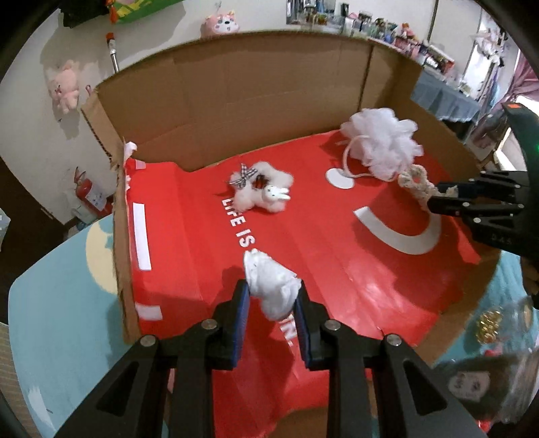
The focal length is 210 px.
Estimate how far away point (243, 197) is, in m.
0.182
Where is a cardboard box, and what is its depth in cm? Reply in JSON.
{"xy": [236, 101], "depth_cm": 16.5}
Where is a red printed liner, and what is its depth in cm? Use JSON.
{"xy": [337, 270], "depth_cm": 16.3}
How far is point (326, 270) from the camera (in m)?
0.163
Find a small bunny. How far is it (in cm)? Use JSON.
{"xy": [261, 190], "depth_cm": 18.0}
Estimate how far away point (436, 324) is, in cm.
12.5
